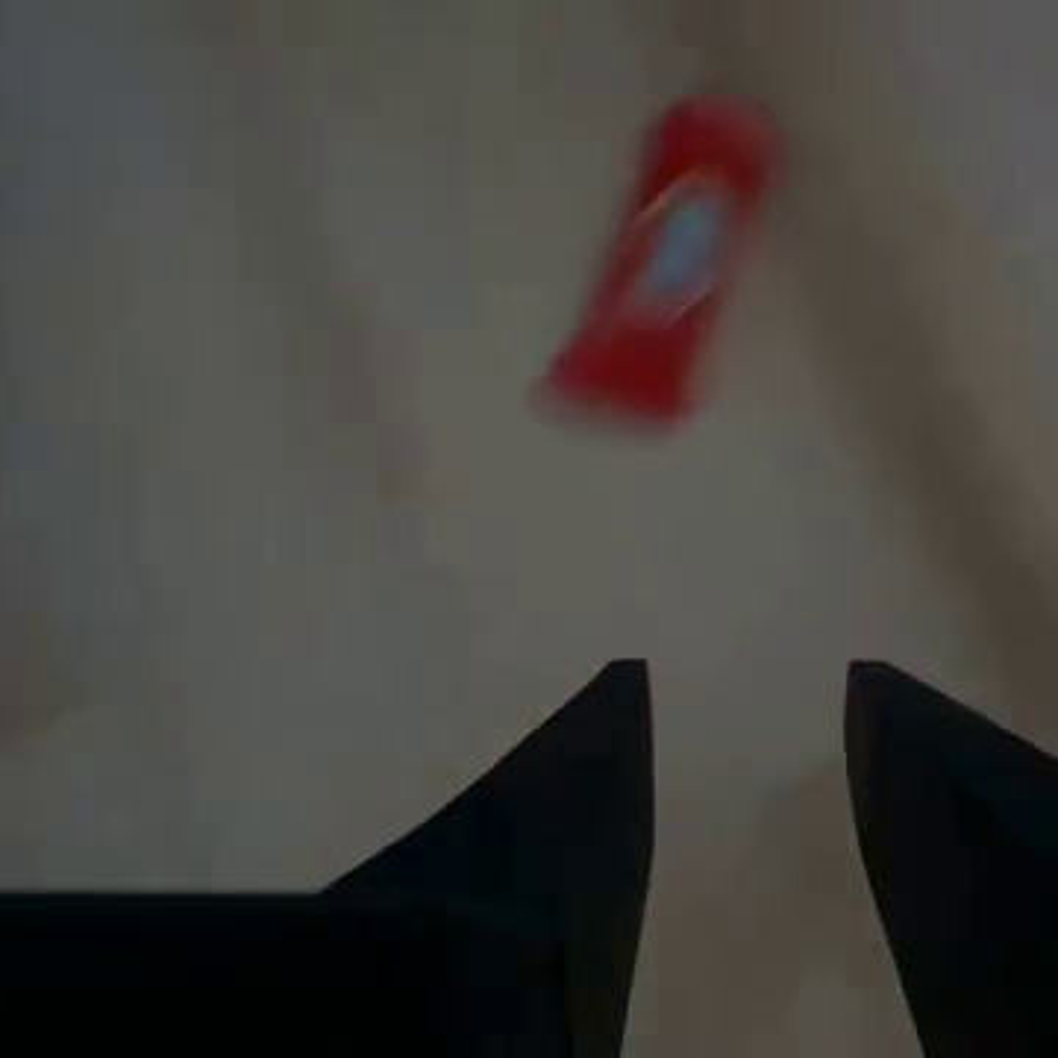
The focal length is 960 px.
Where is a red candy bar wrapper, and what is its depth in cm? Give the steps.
Pixel: (630, 362)
Endpoints: (618, 236), (729, 283)
Size in pixels = √((729 - 618)² + (283 - 236)²) = 121 px
Actual size ≈ 3.4 cm
Distance = focal length × actual size / size in pixels = 960 × 3.4 / 121 = 27.0 cm
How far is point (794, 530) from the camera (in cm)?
24.3
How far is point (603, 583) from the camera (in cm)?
23.9
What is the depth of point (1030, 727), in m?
0.233
